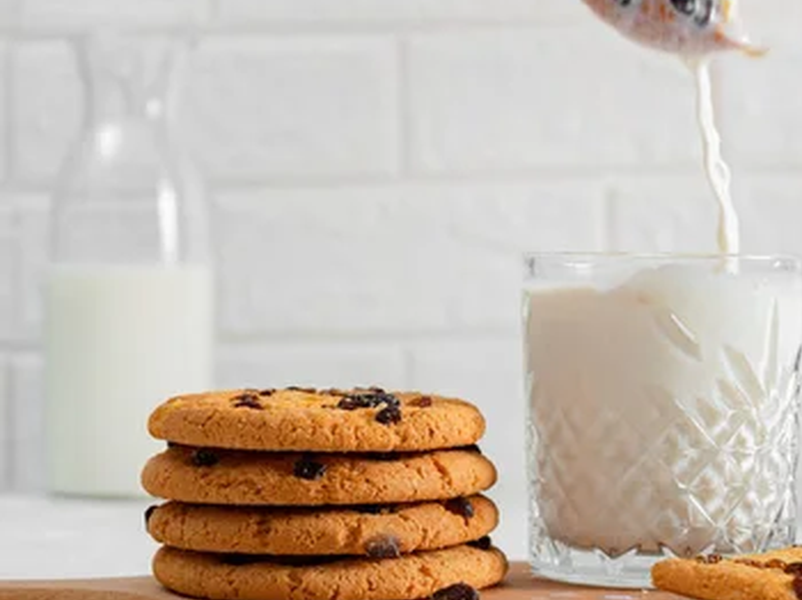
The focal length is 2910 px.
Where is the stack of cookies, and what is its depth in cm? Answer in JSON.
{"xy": [321, 498], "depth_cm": 76.1}
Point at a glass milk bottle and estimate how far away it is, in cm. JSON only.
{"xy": [122, 271], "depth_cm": 115.8}
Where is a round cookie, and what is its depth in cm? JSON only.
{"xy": [324, 578], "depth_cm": 76.0}
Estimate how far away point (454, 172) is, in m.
1.26
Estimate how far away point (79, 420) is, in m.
1.15
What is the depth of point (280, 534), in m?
0.76
